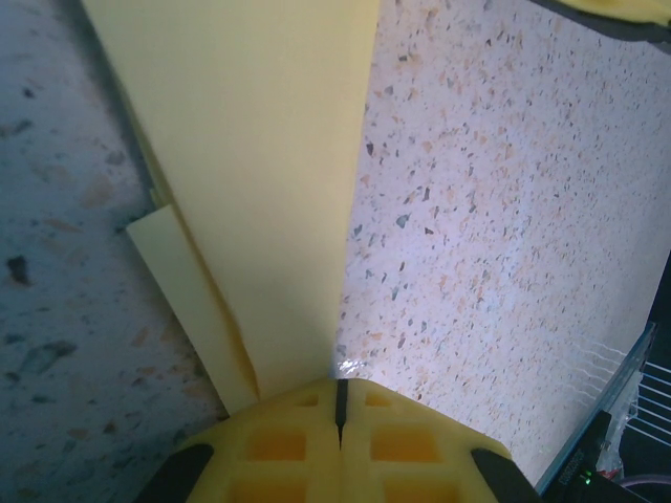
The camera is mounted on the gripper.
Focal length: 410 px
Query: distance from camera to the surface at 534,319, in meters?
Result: 0.183
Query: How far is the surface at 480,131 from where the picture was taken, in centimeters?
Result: 10.8
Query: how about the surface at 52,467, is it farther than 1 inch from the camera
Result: Yep
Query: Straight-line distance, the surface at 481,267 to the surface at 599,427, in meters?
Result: 0.373
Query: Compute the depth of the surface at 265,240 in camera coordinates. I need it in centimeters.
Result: 6.7
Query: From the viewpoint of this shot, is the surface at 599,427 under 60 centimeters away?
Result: Yep
